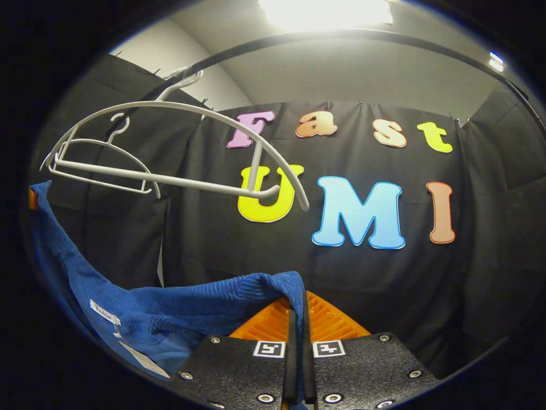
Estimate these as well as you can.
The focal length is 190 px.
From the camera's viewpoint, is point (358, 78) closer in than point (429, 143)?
No.
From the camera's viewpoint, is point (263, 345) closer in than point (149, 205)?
Yes.
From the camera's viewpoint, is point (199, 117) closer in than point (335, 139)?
No.
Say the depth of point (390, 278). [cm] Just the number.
50.7
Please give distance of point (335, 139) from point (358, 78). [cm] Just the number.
190.7
